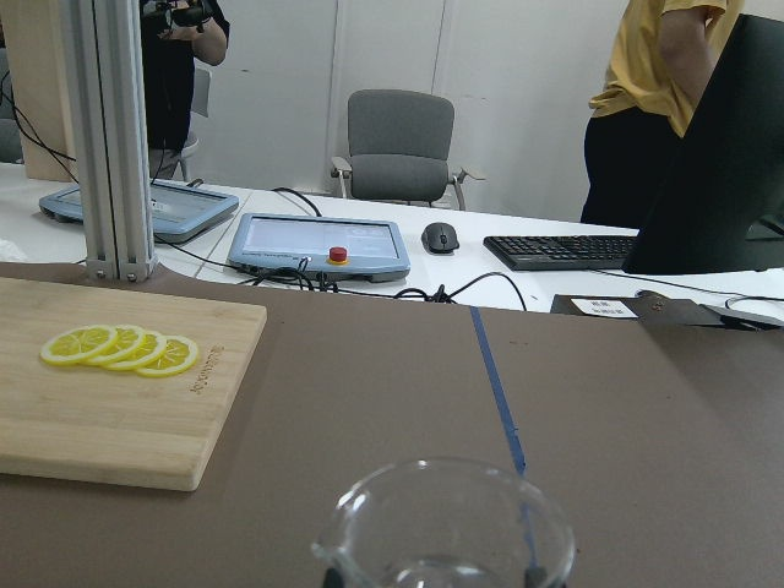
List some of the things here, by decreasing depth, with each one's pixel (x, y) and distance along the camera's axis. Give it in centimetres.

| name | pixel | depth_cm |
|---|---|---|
| gray office chair | [399, 141] | 226.5 |
| black keyboard | [560, 252] | 111.7 |
| black computer mouse | [437, 238] | 109.3 |
| black computer monitor | [719, 206] | 72.3 |
| yellow lemon slice | [180, 353] | 48.6 |
| yellow lemon slice | [130, 337] | 48.5 |
| yellow lemon slice | [153, 346] | 48.2 |
| yellow lemon slice | [75, 346] | 47.1 |
| wooden cutting board | [86, 424] | 40.2 |

